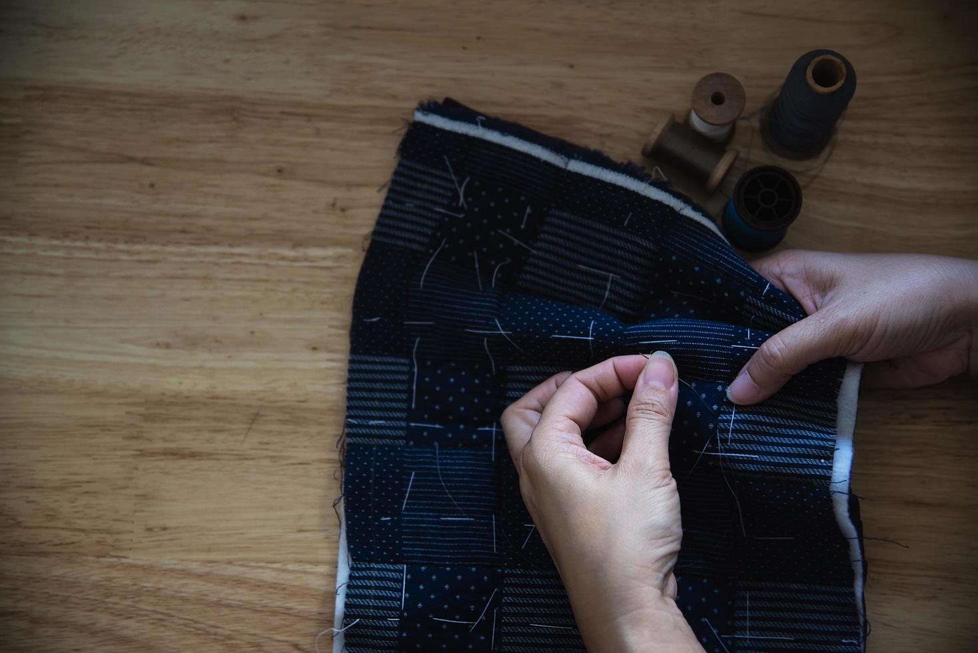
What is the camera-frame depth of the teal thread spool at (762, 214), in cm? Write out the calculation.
Edge pixels: (783, 168), (741, 250)
True size across the line of sight ≈ 4.7 cm
Size in pixels = sqrt((783 - 741)^2 + (250 - 168)^2) = 92 px
Focal length ≈ 1320 px
Depth = focal length * true size / size in pixels = 1320 * 4.7 / 92 = 67.4 cm
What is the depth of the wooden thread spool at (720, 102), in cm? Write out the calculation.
Edge pixels: (716, 72), (716, 142)
True size across the line of sight ≈ 3.6 cm
Size in pixels = 142 - 72 = 70 px
Depth = focal length * true size / size in pixels = 1320 * 3.6 / 70 = 67.9 cm
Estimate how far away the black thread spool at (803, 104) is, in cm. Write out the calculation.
Edge pixels: (841, 54), (779, 155)
True size across the line of sight ≈ 6.0 cm
Size in pixels = sqrt((841 - 779)^2 + (155 - 54)^2) = 119 px
Depth = focal length * true size / size in pixels = 1320 * 6.0 / 119 = 66.6 cm
